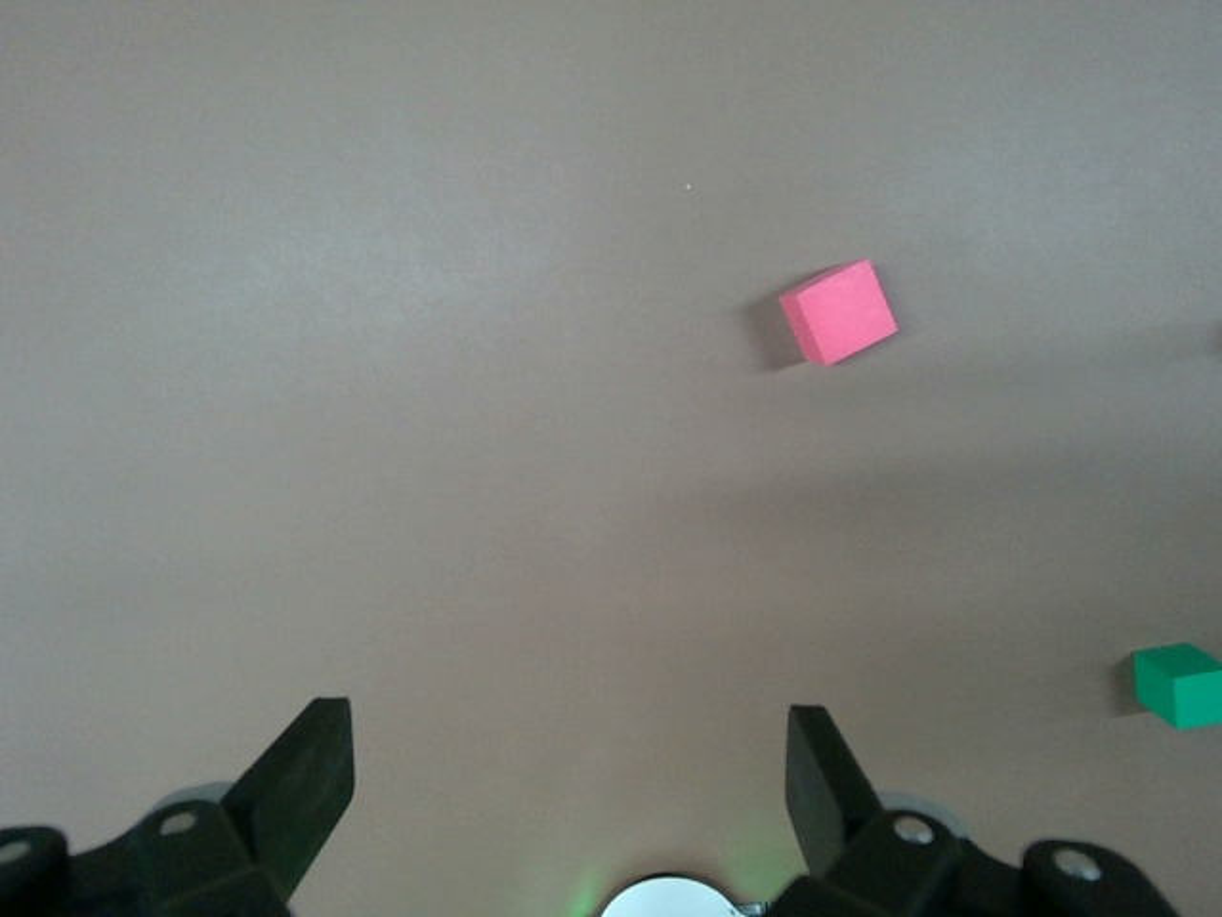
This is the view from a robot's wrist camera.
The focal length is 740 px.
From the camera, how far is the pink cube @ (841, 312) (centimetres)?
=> about 54.8 cm
